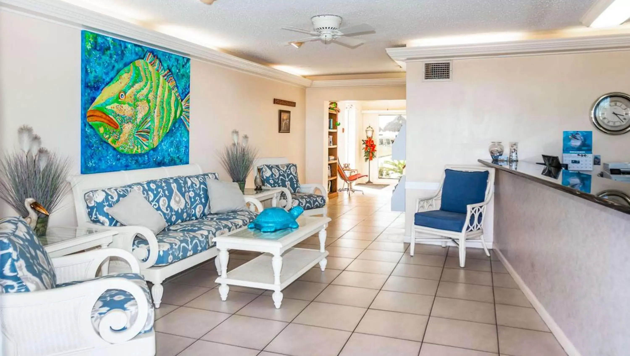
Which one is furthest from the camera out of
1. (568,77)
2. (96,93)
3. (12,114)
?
(568,77)

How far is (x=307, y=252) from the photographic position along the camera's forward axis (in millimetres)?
4332

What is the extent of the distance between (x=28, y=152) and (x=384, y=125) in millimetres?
10666

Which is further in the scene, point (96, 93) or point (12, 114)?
point (96, 93)

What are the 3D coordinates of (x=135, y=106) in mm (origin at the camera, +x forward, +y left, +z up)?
(4484, 1754, 699)

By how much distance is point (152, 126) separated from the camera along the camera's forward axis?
4.74 metres

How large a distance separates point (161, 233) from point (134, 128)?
4.01 ft

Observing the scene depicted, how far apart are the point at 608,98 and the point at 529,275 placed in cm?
256

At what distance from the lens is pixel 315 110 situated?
28.9ft

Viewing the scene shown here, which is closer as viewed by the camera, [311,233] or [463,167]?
[311,233]

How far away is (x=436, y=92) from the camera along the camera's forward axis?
5500 millimetres

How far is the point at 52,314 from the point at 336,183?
8.24m

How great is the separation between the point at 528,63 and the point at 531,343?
3461mm

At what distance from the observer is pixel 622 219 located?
2.11m

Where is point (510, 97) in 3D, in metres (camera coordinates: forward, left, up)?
(5.26, -2.24, 0.93)

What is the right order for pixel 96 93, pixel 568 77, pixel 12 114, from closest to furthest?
pixel 12 114
pixel 96 93
pixel 568 77

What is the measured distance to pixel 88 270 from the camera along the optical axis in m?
2.67

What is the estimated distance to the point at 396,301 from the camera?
3.58 m

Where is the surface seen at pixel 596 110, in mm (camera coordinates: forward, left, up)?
(5023, -3071, 742)

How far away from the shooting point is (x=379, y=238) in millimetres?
5820

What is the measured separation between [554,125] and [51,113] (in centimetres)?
502

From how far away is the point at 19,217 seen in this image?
2398 millimetres

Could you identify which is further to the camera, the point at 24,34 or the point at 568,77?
the point at 568,77
